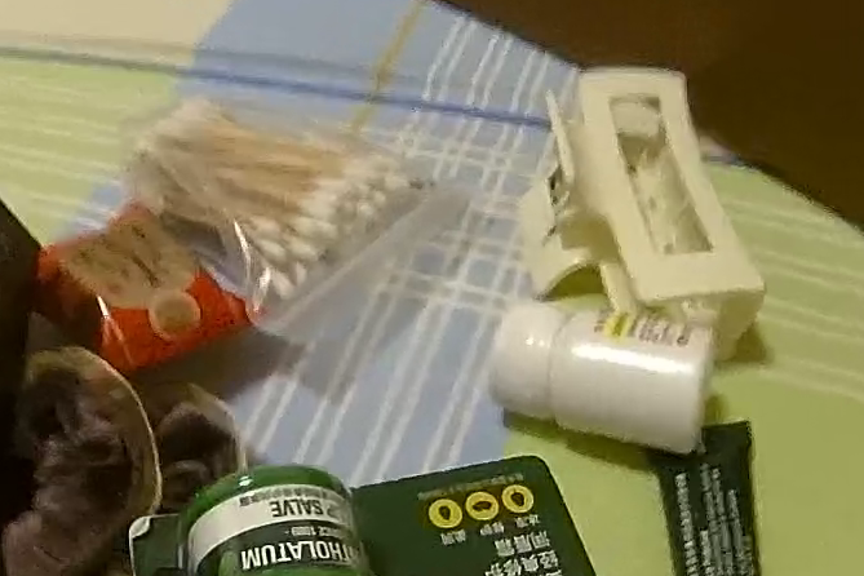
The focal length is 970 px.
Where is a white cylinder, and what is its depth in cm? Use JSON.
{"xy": [594, 372], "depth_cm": 19.8}
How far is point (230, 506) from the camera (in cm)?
14.6
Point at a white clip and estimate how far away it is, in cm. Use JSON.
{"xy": [623, 203], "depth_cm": 22.2}
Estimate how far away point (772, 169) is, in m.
0.25
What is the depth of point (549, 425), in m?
0.22
